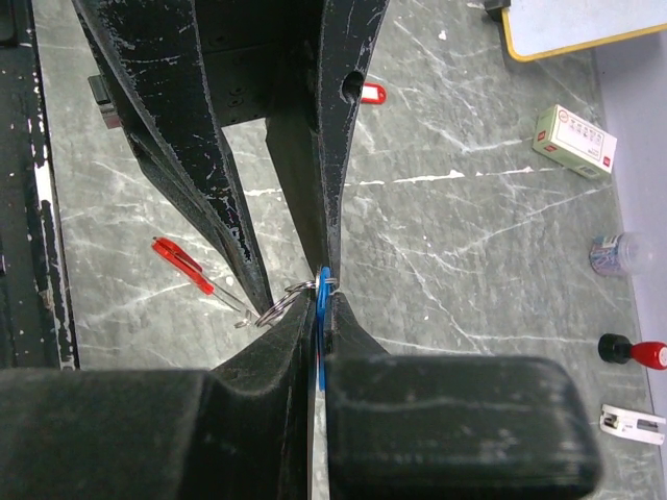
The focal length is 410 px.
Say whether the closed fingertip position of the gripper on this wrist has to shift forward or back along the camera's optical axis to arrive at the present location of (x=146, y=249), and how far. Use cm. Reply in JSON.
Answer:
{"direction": "forward", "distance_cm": 22.3}

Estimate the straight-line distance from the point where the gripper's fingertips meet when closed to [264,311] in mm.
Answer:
27

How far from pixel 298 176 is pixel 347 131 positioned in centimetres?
2.8

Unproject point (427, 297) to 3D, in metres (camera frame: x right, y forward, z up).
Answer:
(0.101, 0.478, -0.059)

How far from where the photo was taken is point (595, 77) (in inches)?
24.20

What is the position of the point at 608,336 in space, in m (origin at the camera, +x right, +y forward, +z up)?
(0.378, 0.574, -0.127)

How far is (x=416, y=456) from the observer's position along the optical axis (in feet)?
0.096

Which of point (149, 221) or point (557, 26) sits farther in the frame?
point (557, 26)

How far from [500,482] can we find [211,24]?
0.399ft

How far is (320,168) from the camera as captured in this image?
132 millimetres

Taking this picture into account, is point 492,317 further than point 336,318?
Yes

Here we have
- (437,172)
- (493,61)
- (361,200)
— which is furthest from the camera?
(493,61)

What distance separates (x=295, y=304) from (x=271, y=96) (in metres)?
0.082

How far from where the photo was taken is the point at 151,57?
0.089 m

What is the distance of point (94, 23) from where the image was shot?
0.260 ft

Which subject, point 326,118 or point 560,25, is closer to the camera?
point 326,118

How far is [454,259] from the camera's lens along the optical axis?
49.5 cm

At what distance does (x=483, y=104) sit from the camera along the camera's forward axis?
0.529 m

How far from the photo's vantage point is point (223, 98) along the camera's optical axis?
0.477 ft

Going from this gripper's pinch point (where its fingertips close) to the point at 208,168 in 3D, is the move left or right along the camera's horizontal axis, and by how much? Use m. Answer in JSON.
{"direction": "left", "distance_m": 0.034}

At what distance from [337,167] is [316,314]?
0.049 meters

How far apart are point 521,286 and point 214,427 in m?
0.553

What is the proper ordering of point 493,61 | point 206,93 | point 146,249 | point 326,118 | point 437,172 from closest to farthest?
point 206,93
point 326,118
point 146,249
point 437,172
point 493,61

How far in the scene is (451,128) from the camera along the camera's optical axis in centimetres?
50.7

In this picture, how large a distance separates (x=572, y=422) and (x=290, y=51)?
12.4cm

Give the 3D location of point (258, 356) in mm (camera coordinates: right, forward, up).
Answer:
(-17, 84, -22)

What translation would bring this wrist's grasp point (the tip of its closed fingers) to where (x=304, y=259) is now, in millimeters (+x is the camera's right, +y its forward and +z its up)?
(-35, 277, 4)
